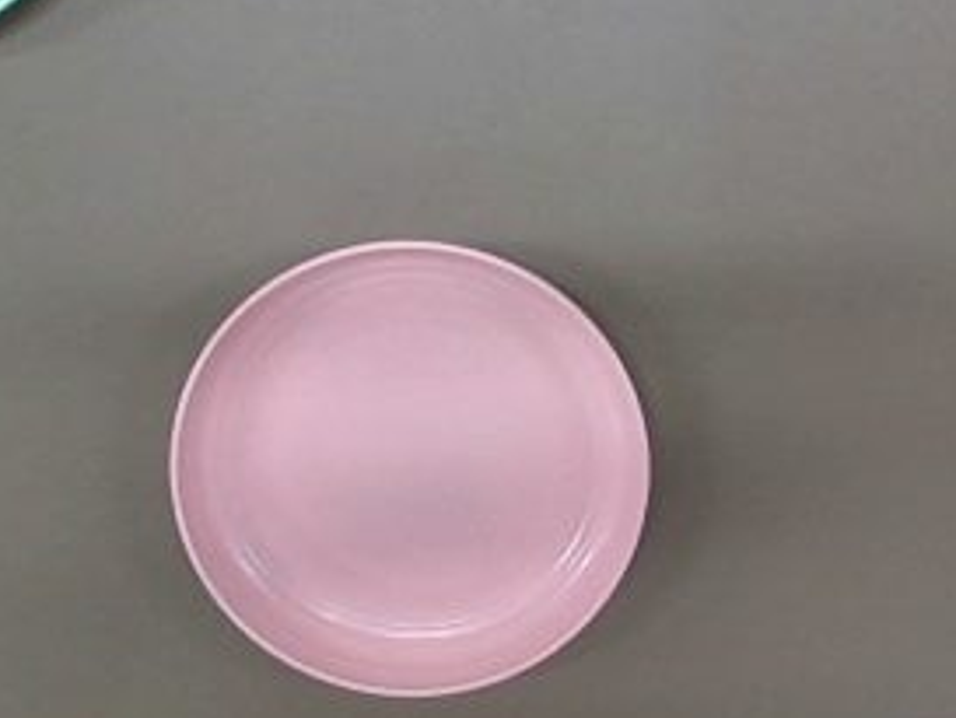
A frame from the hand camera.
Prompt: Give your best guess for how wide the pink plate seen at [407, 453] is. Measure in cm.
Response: roughly 19.7 centimetres

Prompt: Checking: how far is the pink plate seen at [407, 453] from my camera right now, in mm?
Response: roughly 586 millimetres

